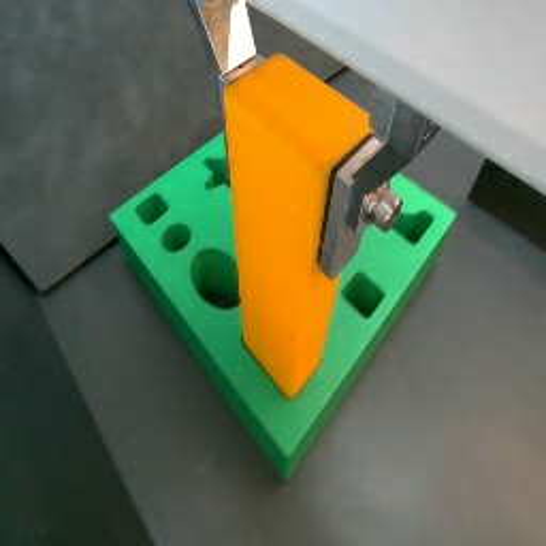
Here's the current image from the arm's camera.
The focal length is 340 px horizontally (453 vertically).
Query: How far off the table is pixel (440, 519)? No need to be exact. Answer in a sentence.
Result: Pixel (440, 519) is 0 mm above the table.
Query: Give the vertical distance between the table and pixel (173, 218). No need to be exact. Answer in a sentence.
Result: Measured up from the table, pixel (173, 218) is at 49 mm.
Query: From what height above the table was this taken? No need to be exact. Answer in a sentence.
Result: The camera is 264 mm above the table.
